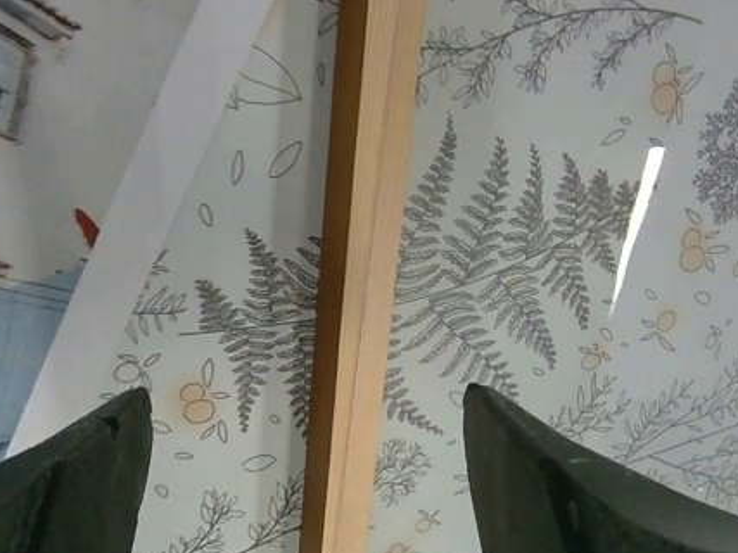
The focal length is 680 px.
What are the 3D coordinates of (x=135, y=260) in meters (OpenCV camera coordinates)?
(-0.062, -0.004, 0.176)

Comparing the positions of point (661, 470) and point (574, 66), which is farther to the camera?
point (661, 470)

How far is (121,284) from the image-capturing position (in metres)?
0.18

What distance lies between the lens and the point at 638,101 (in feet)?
0.74

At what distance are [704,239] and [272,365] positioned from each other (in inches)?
6.42

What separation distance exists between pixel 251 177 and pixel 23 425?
0.300 ft

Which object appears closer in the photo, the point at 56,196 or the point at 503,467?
the point at 503,467

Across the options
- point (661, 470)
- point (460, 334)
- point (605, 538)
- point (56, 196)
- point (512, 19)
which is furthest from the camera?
point (661, 470)

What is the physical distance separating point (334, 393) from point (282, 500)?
50 millimetres

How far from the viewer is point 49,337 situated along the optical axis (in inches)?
6.74

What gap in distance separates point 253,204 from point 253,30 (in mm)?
44

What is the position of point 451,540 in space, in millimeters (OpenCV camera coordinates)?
(30, 96, 244)

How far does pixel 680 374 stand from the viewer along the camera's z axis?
10.50 inches

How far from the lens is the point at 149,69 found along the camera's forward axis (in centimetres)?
16.6

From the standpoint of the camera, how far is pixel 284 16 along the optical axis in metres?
0.18

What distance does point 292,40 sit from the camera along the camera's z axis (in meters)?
0.18

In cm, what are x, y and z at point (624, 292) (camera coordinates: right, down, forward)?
(8.9, 0.6, 24.5)

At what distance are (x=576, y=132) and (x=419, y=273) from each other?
67mm

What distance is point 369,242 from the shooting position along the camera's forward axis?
0.18m

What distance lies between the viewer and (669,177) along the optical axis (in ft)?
0.79

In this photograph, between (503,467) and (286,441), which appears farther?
(286,441)

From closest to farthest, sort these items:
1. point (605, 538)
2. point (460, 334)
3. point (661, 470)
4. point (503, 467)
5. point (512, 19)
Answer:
point (605, 538) < point (503, 467) < point (512, 19) < point (460, 334) < point (661, 470)

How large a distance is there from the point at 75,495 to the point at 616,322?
0.20 meters
